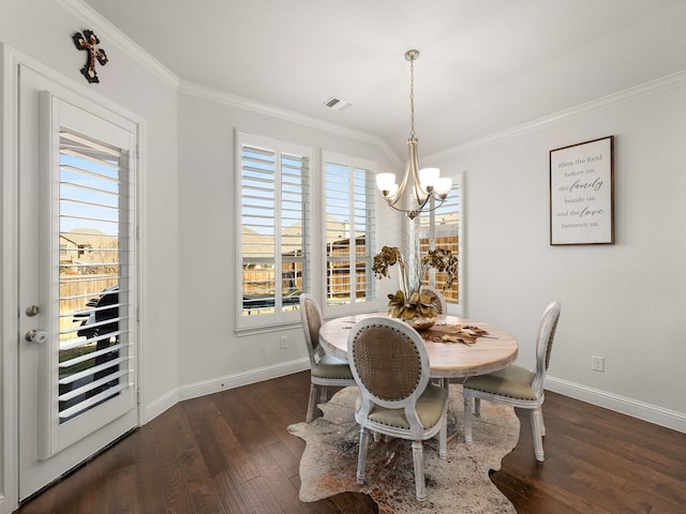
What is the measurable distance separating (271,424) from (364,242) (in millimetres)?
2464

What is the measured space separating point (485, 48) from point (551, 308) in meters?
2.00

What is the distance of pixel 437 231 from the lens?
4336 millimetres

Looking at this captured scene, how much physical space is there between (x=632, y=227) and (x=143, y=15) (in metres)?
4.02

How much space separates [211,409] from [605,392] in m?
3.44

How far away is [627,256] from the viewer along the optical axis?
2783 mm

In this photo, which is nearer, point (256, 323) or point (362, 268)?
point (256, 323)

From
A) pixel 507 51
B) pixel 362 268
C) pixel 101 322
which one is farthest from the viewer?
pixel 362 268

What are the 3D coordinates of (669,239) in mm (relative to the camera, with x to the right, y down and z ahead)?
(2534, -137, 2570)

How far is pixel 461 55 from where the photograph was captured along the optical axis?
2639mm

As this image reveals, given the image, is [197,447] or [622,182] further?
[622,182]

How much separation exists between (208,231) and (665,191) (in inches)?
153

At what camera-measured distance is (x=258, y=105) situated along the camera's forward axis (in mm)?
3467

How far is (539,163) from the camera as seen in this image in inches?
132

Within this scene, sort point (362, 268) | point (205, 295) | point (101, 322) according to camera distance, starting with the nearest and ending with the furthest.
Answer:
point (101, 322), point (205, 295), point (362, 268)

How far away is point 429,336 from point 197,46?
2.79 m

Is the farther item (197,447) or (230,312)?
(230,312)

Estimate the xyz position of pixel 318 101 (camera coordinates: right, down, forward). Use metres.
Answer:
(-0.25, -1.63, 3.46)

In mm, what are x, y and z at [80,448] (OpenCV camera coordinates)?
(-1673, 1221, 2113)

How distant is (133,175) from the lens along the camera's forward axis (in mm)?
2514

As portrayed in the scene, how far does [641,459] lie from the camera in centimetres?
212

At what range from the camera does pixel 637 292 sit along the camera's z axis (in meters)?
2.73

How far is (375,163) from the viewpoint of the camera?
4.49 meters
